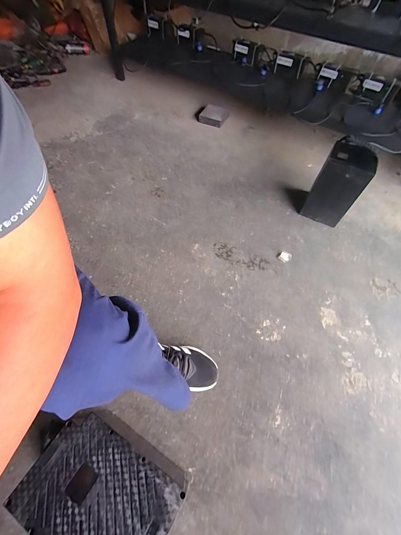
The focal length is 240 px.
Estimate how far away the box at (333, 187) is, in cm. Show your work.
Opposite edges: (362, 145), (320, 223)
Actual span ≈ 34.7 cm
Span in the image = sqrt((362 - 320)^2 + (223 - 145)^2) = 89 px
Distance = focal length * actual span / span in the image = 240 * 34.7 / 89 = 93.6 cm
